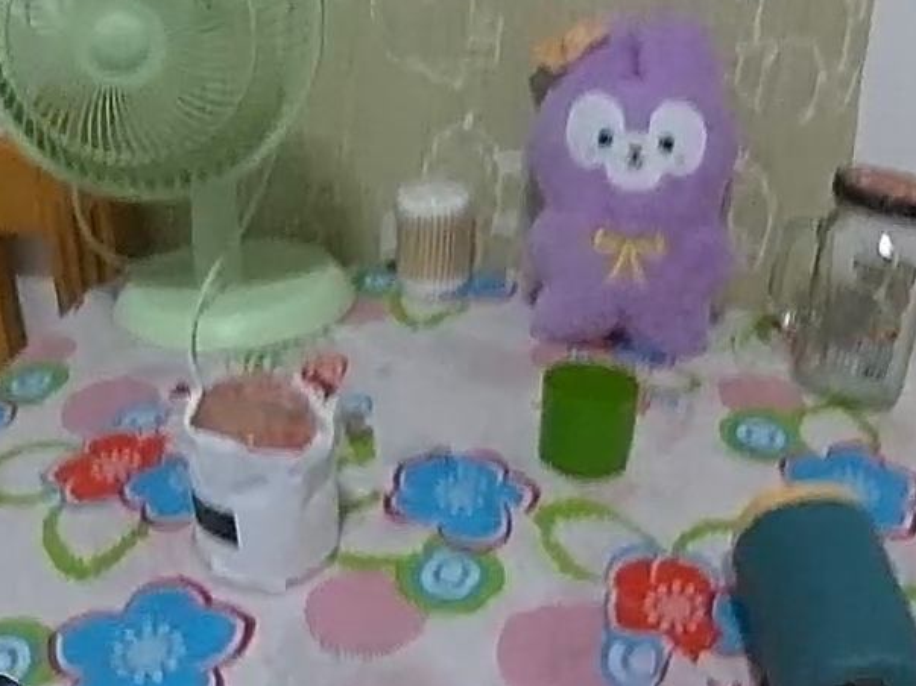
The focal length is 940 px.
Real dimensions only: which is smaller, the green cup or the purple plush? the green cup
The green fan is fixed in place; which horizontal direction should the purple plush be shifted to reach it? left
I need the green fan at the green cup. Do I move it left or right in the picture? right
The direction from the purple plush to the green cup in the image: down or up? down
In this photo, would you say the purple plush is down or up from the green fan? down
